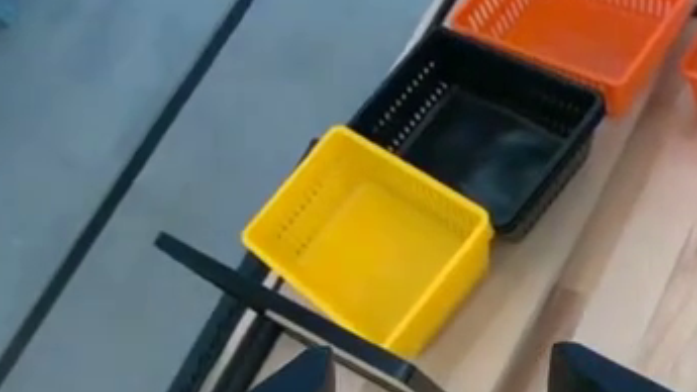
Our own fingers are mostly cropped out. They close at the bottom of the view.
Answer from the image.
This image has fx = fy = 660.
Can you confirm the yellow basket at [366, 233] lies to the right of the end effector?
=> no
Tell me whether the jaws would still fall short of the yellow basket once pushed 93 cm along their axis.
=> no
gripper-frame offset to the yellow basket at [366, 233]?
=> left: 2.2 cm, down: 9.7 cm and forward: 38.8 cm
